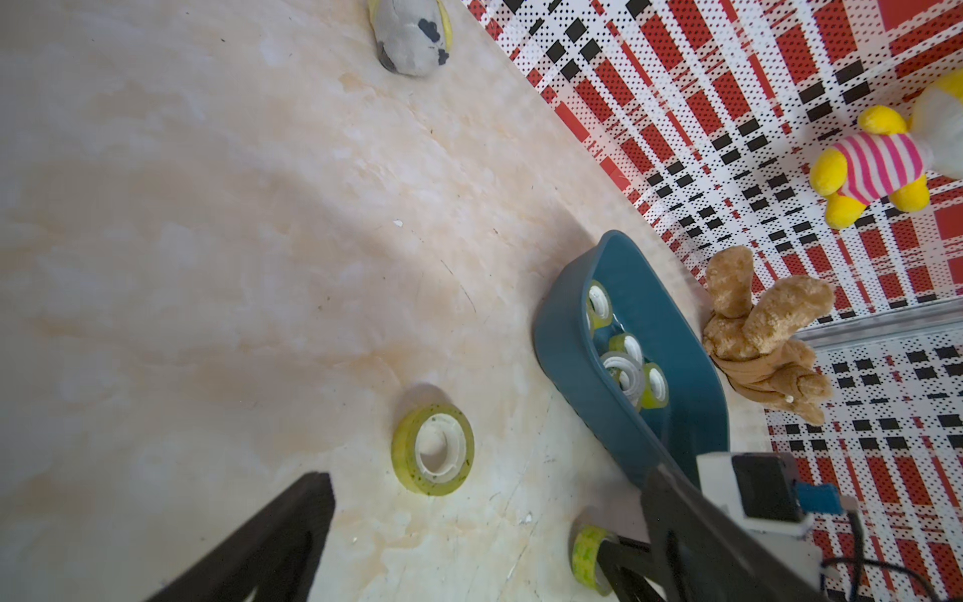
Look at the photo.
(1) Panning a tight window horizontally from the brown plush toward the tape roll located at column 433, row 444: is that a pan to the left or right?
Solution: Left.
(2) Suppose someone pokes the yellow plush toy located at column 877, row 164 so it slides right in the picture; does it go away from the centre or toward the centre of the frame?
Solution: Away from the centre.
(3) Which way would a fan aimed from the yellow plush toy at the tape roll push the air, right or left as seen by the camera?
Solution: Left.
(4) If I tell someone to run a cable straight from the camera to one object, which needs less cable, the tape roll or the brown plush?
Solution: The tape roll.
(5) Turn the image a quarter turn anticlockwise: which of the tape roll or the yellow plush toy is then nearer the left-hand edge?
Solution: The yellow plush toy.
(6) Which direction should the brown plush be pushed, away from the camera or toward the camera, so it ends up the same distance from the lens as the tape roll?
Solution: Toward the camera.
